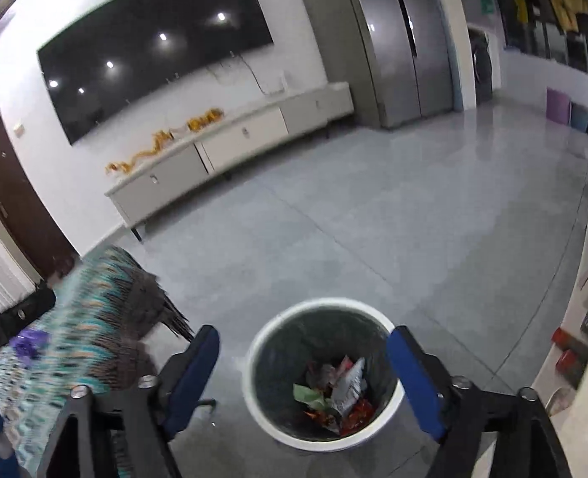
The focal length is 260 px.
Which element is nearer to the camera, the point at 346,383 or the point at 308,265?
the point at 346,383

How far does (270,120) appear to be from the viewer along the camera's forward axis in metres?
1.59

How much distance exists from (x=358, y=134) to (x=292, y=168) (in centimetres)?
61.3

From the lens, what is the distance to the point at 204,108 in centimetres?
158.2

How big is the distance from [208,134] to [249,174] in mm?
394

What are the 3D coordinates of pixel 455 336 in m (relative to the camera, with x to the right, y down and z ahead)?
(0.406, 0.238, 0.528)

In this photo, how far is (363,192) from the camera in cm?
114.1

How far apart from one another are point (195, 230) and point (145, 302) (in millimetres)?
1030

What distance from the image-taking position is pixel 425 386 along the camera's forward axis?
7.5cm

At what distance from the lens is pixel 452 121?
164.8cm

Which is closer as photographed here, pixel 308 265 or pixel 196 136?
pixel 308 265

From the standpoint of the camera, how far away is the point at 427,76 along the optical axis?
154.7 cm

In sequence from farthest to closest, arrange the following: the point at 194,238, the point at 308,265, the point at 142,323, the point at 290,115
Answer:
the point at 290,115
the point at 194,238
the point at 308,265
the point at 142,323

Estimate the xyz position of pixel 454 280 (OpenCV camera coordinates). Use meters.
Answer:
(0.471, 0.115, 0.651)

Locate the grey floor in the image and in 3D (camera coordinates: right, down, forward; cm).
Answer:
(382, 225), at (33.1, -5.4, 93.2)

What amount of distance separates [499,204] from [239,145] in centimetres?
148.4

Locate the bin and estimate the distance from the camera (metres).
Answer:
(336, 393), 0.423 metres

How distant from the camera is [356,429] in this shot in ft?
1.24

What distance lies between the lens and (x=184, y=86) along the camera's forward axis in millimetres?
1443
